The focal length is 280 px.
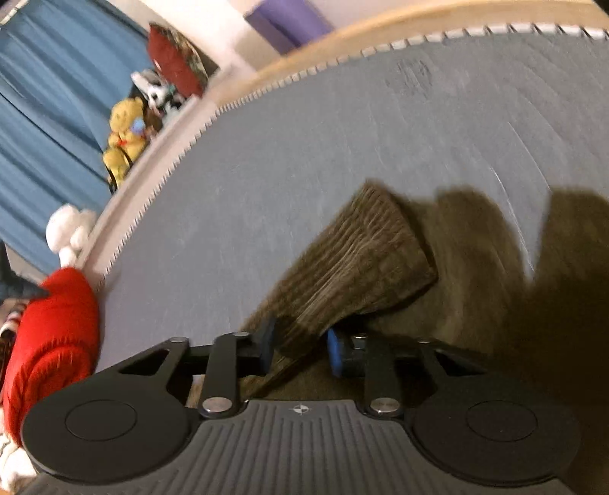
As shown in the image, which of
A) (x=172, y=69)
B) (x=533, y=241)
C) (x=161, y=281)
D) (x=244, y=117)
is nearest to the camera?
(x=533, y=241)

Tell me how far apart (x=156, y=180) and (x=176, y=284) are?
81.2 centimetres

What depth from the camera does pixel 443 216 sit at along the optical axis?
173 mm

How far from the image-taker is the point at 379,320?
0.472 ft

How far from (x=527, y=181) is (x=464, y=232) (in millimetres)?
60

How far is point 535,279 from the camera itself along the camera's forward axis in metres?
0.113

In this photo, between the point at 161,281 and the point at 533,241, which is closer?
the point at 533,241

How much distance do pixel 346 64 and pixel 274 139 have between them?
0.212 meters

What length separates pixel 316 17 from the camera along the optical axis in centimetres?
73.8

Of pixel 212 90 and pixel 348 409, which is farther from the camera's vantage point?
pixel 212 90

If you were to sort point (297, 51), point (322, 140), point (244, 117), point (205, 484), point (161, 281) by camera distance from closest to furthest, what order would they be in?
point (205, 484) < point (322, 140) < point (161, 281) < point (297, 51) < point (244, 117)

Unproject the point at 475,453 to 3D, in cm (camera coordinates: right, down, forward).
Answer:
(3.3, 3.8, 3.7)

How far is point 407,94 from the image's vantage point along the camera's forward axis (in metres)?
0.274

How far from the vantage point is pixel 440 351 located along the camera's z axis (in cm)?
8.2

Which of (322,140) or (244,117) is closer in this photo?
(322,140)

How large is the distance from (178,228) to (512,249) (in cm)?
54.9

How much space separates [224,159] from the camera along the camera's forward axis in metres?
0.575

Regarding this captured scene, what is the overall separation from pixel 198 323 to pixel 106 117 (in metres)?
1.688

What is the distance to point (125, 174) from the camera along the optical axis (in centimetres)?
108.4

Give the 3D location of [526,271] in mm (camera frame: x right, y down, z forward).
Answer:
(120, 9, 119)

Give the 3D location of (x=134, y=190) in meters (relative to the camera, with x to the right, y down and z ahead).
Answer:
(-0.668, -0.259, 0.976)

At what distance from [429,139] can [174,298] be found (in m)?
0.375

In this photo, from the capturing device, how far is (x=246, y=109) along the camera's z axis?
0.742m
